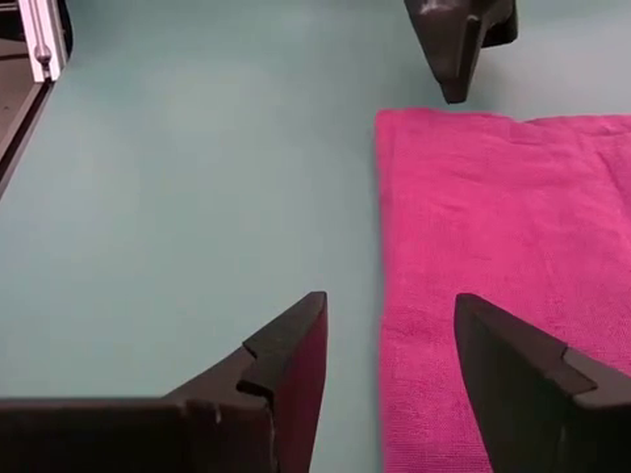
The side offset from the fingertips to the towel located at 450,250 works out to 0.04m to the right.
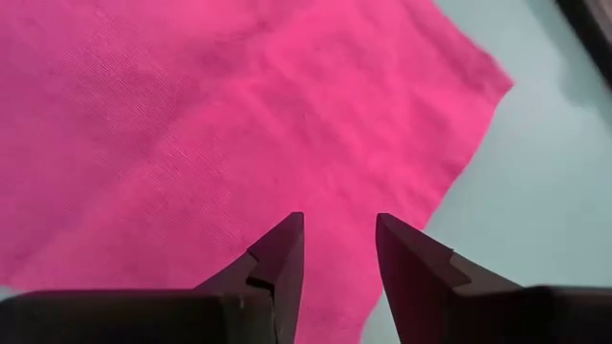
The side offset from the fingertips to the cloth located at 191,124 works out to 0.06m to the left.
